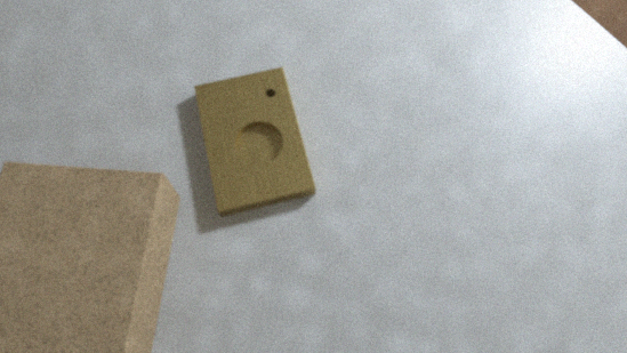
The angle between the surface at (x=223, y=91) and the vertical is 90°.
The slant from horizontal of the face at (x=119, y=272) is 0°.
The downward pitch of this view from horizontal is 69°.
